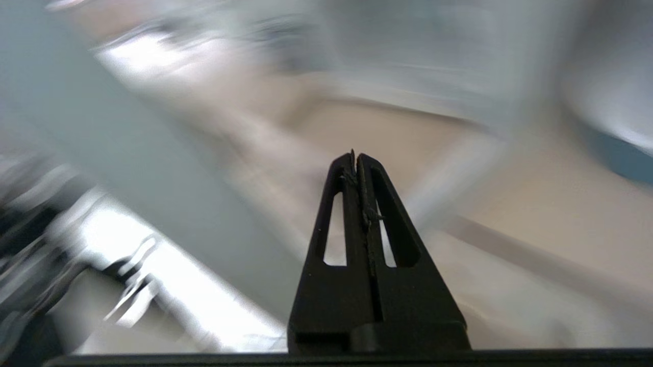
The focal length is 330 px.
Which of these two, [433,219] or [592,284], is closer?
[592,284]

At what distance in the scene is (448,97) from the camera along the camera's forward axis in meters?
0.558

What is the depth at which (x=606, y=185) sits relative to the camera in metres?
0.386

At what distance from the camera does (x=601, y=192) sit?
1.259 ft

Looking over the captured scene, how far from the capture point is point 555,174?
0.421 meters

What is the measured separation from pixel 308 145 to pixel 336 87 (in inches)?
5.87

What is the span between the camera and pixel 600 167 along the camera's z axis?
1.317 feet

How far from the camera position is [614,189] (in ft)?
1.248

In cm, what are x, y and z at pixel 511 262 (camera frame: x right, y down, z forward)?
(21.2, 9.2, 38.3)

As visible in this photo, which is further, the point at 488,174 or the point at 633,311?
the point at 488,174

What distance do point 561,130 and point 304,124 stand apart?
455 mm

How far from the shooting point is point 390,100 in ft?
2.046

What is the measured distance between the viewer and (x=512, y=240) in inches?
15.52

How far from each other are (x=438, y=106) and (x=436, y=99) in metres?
0.014

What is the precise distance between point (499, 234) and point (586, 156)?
0.153 meters

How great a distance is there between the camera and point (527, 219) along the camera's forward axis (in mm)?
401

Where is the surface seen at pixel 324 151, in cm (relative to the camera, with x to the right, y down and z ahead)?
(-0.8, -6.3, 63.3)

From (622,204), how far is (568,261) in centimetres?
9.3

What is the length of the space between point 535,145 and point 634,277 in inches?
7.73

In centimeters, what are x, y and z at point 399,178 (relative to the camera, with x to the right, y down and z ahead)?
(11.0, -0.9, 51.9)
